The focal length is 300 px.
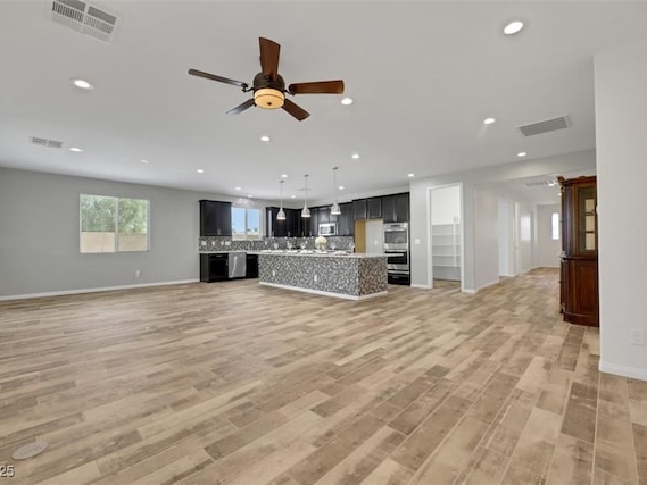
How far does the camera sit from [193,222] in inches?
341

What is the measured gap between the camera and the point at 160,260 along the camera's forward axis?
26.1 feet

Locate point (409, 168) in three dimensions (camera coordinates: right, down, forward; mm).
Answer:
(1817, -1569, 6360)

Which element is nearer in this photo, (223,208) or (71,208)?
(71,208)

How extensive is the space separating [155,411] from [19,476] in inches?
26.2

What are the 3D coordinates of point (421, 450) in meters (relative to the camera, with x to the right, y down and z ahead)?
(0.53, 1.13, 1.64)

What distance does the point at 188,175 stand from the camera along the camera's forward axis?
6.62 meters

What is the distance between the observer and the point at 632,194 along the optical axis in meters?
2.51

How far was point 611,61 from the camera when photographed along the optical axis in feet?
8.45

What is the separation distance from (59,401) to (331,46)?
133 inches

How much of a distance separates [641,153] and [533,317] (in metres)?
2.73

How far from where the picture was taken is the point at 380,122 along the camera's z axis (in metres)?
3.87

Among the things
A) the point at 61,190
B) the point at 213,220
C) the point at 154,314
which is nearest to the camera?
the point at 154,314

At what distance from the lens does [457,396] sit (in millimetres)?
2198

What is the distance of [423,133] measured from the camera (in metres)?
4.31

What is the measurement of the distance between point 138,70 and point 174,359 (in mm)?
2711

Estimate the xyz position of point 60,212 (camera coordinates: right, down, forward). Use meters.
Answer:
(-5.90, -0.66, 6.45)

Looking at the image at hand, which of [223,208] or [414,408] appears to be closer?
[414,408]

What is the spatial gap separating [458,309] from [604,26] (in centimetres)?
380

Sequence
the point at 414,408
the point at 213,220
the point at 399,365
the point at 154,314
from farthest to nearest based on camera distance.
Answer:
the point at 213,220 → the point at 154,314 → the point at 399,365 → the point at 414,408

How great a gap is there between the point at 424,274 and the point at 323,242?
2696 millimetres

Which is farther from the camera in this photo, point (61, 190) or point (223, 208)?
point (223, 208)

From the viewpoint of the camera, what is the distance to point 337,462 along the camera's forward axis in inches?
60.2
